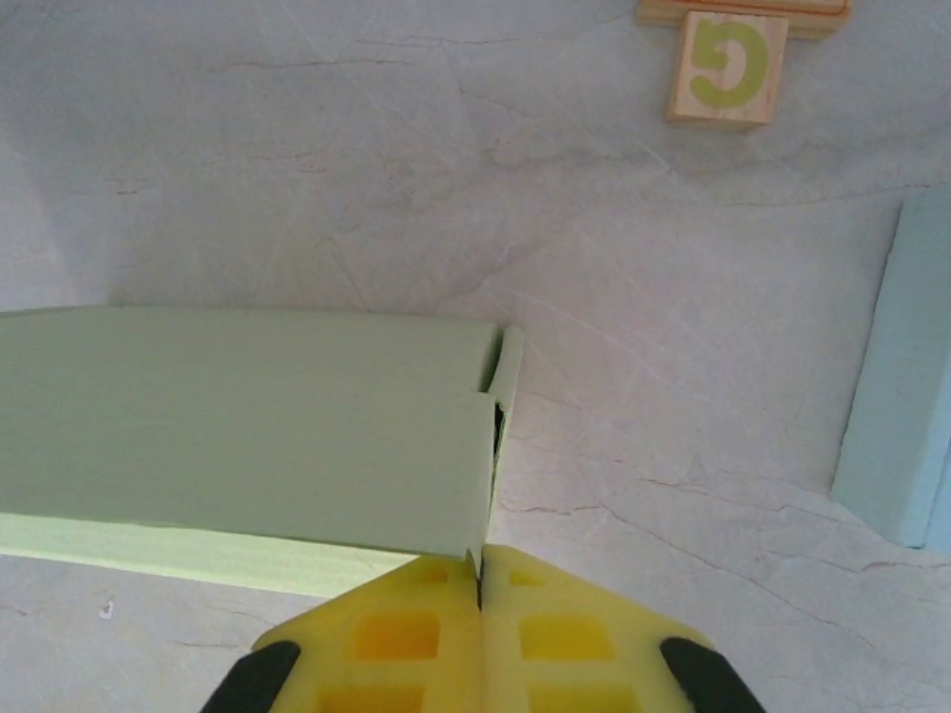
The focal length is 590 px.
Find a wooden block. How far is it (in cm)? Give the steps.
Location: (724, 88)
Endpoints: (678, 62), (779, 78)
Size in pixels = √((779 − 678)² + (78 − 62)²) = 102 px
Actual size ≈ 3.0 cm
Depth = focal length × actual size / size in pixels = 590 × 3.0 / 102 = 17.4 cm
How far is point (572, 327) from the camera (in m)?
0.202
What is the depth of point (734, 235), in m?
0.192
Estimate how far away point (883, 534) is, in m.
0.164
